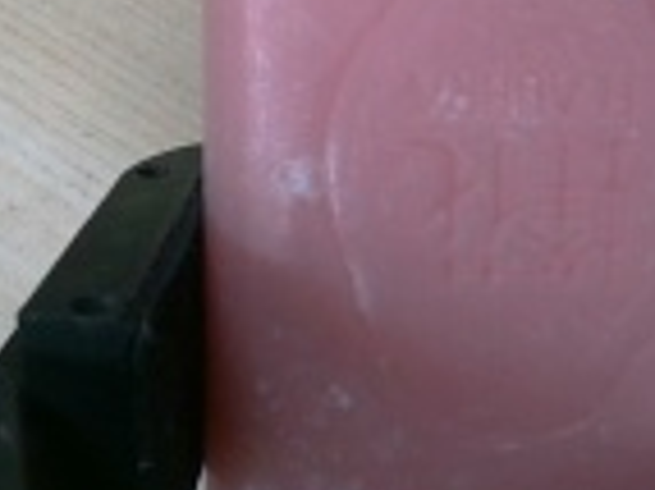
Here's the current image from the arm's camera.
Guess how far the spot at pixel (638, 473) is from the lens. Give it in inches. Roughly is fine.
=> 3 inches
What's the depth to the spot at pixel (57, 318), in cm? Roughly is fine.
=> 7 centimeters
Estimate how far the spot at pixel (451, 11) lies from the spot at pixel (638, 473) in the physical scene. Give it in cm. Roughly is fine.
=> 4 centimeters
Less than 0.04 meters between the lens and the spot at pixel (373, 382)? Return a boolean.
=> false
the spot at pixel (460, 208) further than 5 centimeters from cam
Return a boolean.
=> true
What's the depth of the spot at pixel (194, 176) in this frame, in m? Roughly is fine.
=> 0.09 meters
